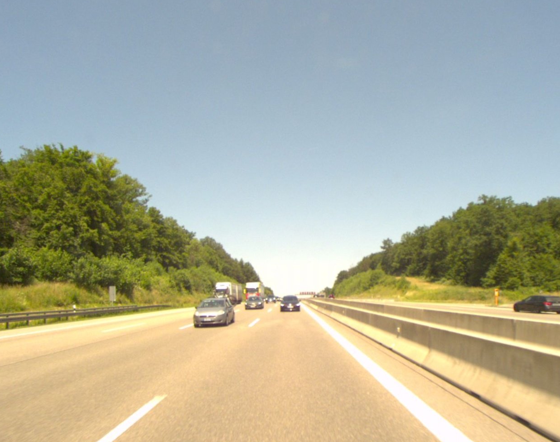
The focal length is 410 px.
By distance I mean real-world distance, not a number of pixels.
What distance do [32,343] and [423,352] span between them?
1580 cm

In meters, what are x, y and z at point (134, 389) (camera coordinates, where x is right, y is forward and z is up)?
(-2.66, 7.14, -3.08)

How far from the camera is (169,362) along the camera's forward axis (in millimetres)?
10103

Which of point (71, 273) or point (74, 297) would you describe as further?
point (71, 273)

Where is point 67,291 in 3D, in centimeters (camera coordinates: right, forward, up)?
(-2043, 3939, -697)

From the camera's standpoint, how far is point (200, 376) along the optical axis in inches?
322

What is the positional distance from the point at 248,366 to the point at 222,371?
25.4 inches

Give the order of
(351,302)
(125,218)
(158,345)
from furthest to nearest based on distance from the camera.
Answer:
(125,218) → (351,302) → (158,345)

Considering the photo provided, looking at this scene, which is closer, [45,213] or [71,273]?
[71,273]

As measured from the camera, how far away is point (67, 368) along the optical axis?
9836 millimetres

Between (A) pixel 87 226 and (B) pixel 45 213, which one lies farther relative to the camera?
(B) pixel 45 213

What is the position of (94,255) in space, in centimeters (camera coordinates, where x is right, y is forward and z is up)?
(-2319, 5195, -461)

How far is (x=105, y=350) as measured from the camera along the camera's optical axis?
1323cm

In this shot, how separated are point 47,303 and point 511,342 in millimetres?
36570

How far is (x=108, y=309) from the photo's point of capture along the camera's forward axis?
38806 mm

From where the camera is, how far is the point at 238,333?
675 inches

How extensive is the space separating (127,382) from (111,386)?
454mm

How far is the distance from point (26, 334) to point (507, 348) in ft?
73.3

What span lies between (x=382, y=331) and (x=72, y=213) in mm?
47276

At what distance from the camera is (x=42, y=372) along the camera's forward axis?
9280mm

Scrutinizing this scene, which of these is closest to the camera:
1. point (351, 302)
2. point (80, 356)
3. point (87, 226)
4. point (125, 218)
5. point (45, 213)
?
point (80, 356)

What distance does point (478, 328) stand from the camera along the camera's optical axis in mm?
9773

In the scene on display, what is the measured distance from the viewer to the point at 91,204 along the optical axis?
52.7 metres
